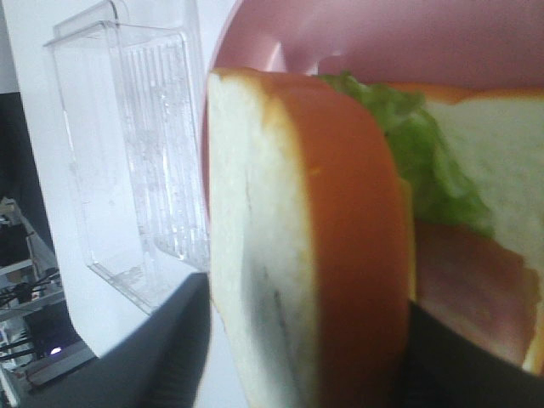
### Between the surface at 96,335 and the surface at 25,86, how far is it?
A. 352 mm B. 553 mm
A

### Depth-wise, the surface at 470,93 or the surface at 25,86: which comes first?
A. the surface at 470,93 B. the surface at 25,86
A

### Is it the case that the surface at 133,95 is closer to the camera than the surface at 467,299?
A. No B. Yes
A

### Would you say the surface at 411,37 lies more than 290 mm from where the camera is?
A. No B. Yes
A

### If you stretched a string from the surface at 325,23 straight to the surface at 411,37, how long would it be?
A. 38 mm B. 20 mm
A

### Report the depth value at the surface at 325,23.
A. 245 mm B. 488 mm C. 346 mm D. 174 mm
D

